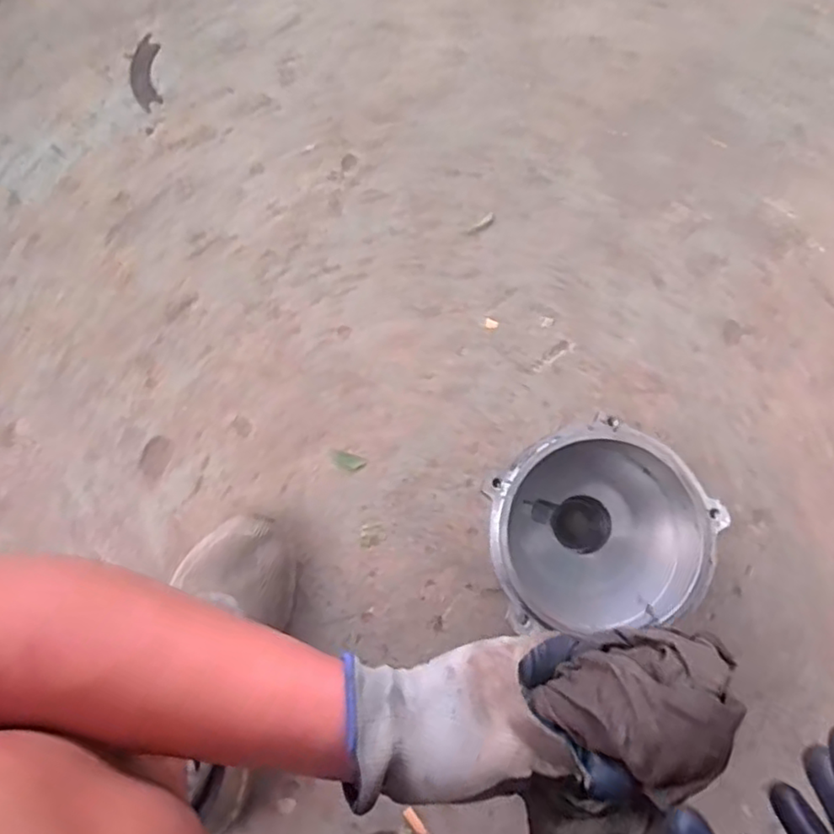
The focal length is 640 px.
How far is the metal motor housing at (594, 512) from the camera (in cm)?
61.8
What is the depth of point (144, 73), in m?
0.775
